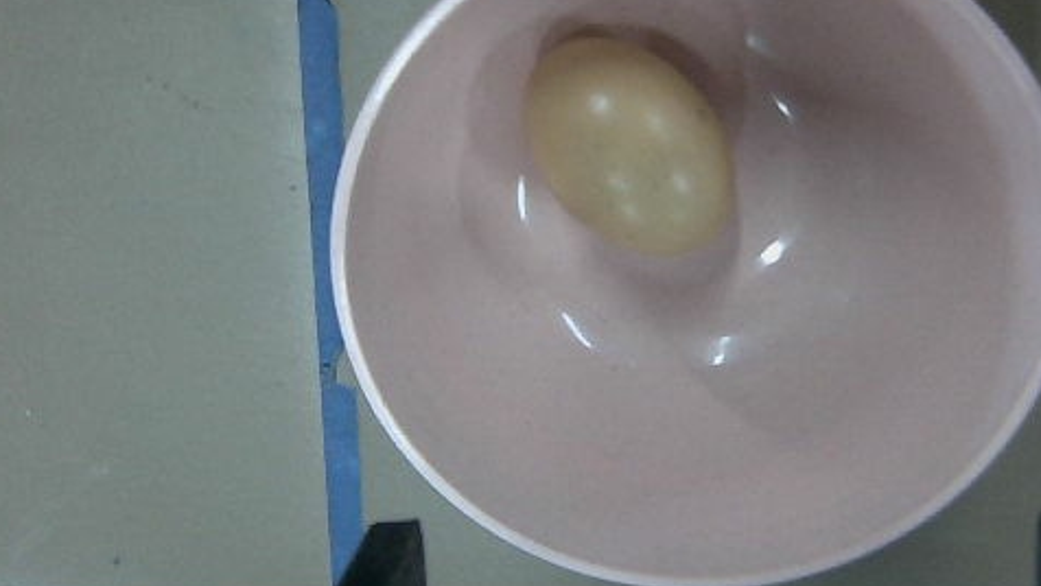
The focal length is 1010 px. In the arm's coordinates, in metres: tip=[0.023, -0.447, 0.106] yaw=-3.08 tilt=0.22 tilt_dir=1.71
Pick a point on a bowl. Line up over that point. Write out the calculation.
Bowl: at (742, 409)
Where the gripper would land: (684, 273)
Gap right in the image ≈ 0.015 m
Gap up in the image ≈ -0.032 m
Image right, in the arm's axes = (cos(yaw), sin(yaw)) = (cos(-3.08), sin(-3.08)) = (-0.998, -0.062)
Image up, in the arm's axes = (-sin(yaw), cos(yaw)) = (0.062, -0.998)
Move = gap right × image right + gap up × image up = 0.015 × (-0.998, -0.062) + (-0.032) × (0.062, -0.998) = (-0.017, 0.031) m
New position = tip + move = (0.023, -0.447) + (-0.017, 0.031) = (0.006, -0.416) m
Distance to move = √((-0.017)² + 0.031²) = 0.035 m
Lined up before the move (within 0.02 m)? 0.035 ≥ 0.02, so no
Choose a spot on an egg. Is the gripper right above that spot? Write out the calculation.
Egg: at (630, 147)
Where the gripper would land: (684, 273)
Gap right in the image ≈ -0.013 m
Gap up in the image ≈ 0.042 m
Image right, in the arm's axes = (cos(yaw), sin(yaw)) = (cos(-3.08), sin(-3.08)) = (-0.998, -0.062)
Image up, in the arm's axes = (-sin(yaw), cos(yaw)) = (0.062, -0.998)
Move = gap right × image right + gap up × image up = -0.013 × (-0.998, -0.062) + 0.042 × (0.062, -0.998) = (0.016, -0.041) m
New position = tip + move = (0.023, -0.447) + (0.016, -0.041) = (0.039, -0.488) m
Distance to move = √(0.016² + (-0.041)²) = 0.044 m
Lined up (within 0.02 m)? 0.044 ≥ 0.02, so no
